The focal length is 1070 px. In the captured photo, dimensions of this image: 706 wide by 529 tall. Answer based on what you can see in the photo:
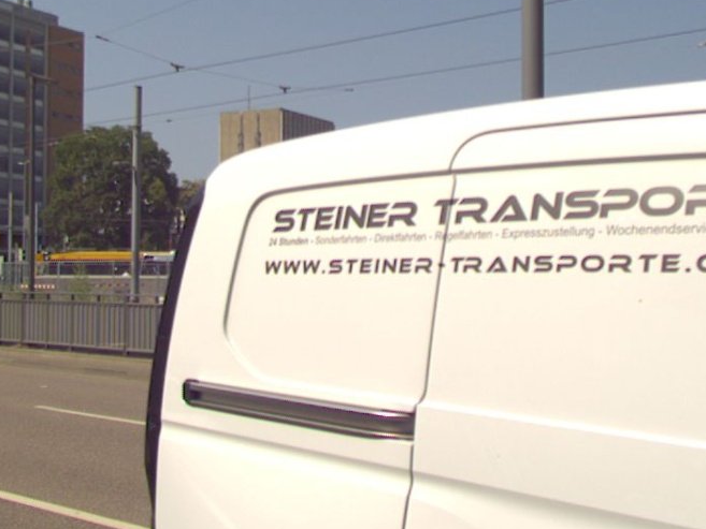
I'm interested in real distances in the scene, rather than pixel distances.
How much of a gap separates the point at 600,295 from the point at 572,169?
24 cm

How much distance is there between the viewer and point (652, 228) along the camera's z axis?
184 cm

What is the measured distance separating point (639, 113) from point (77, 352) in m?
16.8

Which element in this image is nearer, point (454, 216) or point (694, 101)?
point (694, 101)

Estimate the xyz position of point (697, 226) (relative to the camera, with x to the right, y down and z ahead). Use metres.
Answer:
(0.59, -0.06, 1.88)

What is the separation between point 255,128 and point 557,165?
0.85 metres

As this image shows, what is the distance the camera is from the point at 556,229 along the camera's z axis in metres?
1.99

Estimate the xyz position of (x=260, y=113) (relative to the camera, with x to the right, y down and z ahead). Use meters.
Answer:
(-0.23, -0.36, 2.60)

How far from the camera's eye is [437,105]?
2.36m

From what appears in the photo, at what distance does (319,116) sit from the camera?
254 cm

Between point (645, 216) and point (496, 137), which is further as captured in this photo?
point (496, 137)

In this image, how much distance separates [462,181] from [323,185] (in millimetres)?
395

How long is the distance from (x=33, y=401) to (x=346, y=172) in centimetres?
1088

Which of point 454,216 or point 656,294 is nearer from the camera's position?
point 656,294

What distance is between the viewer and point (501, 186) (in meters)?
2.12

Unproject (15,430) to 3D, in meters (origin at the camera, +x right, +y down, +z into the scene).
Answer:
(-3.17, 1.52, 9.98)

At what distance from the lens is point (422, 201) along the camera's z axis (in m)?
2.27

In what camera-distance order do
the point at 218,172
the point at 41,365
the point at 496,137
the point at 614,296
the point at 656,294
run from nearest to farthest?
the point at 656,294
the point at 614,296
the point at 496,137
the point at 218,172
the point at 41,365

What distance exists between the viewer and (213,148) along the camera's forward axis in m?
2.66

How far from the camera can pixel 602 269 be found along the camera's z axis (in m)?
1.98

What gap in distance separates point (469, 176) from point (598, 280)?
17.6 inches

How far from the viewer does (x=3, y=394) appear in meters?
13.3

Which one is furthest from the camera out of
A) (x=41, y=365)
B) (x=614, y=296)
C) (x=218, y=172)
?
(x=41, y=365)
